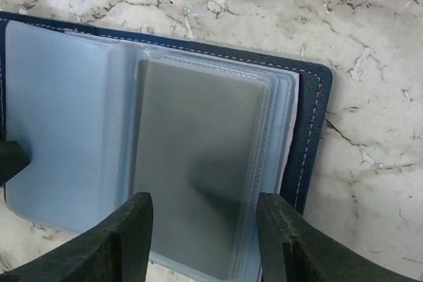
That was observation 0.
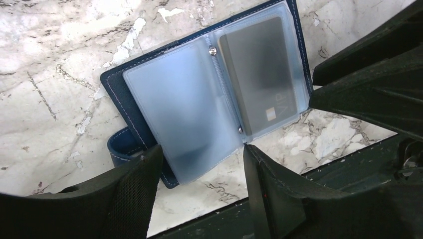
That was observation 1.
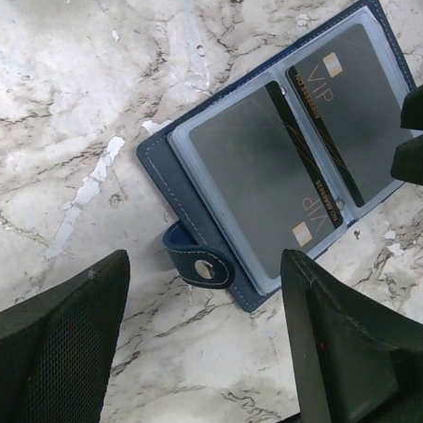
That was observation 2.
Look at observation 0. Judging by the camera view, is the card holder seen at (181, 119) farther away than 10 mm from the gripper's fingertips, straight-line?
yes
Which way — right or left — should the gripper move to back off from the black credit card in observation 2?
left
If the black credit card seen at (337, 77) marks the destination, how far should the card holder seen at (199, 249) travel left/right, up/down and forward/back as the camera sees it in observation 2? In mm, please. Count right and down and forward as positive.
[69, -86, 46]
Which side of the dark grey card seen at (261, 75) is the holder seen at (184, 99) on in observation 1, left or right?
left
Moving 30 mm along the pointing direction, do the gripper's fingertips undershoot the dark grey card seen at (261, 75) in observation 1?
yes
